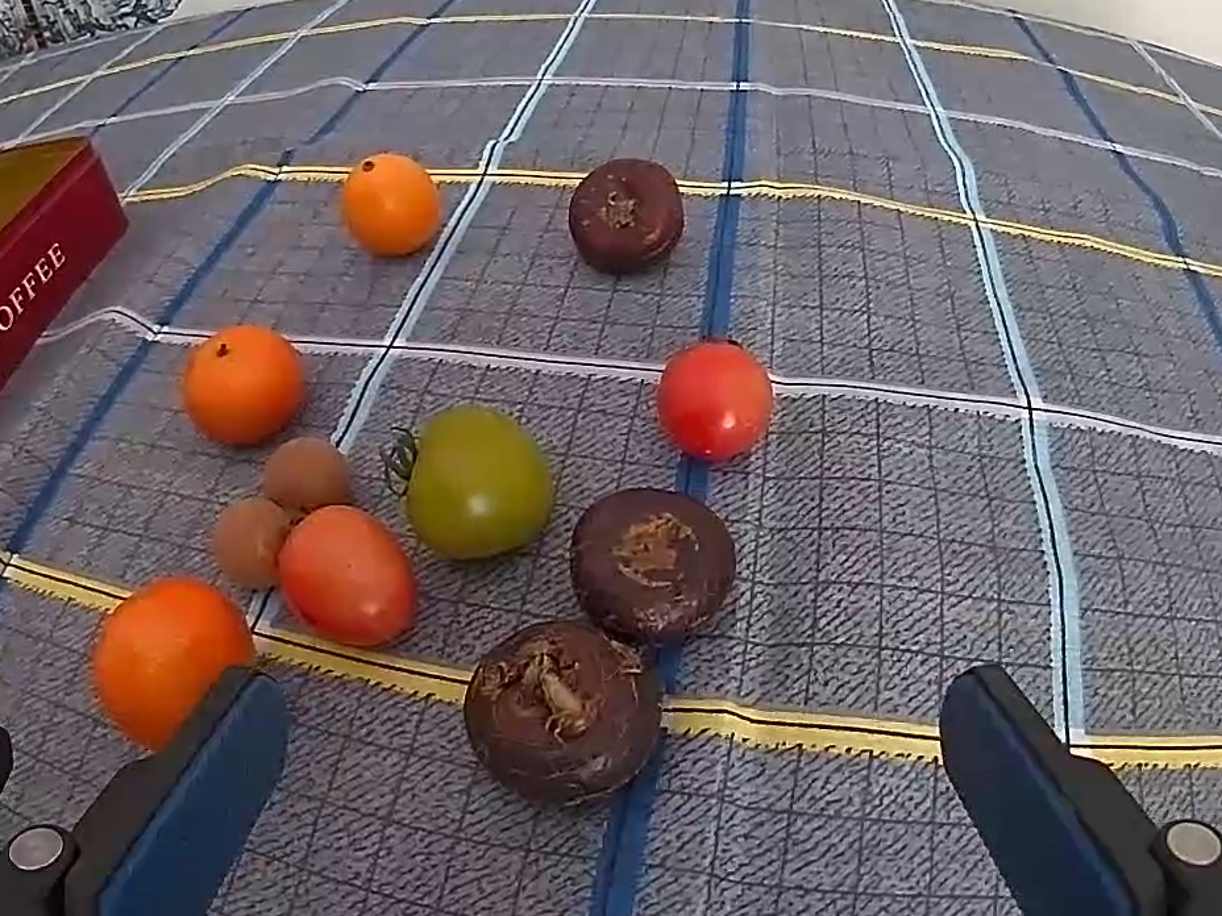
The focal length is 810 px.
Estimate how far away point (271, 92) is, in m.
0.427
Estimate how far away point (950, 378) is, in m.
0.243
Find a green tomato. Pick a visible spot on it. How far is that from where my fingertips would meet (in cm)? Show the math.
Where the fingertips would meet: pixel (620, 665), depth ≈ 12.9 cm
Green tomato: pixel (478, 500), depth ≈ 18.6 cm
Ahead = object depth - fingertip depth = 18.6 - 12.9 = 5.7 cm
Right of the fingertips ≈ -3.2 cm
Down from the fingertips ≈ -2.3 cm
Straight-line distance = sqrt(ahead^2 + right^2 + down^2) = sqrt(5.7^2 + (-3.2)^2 + (-2.3)^2) = 6.9 cm
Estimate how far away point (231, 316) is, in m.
0.282
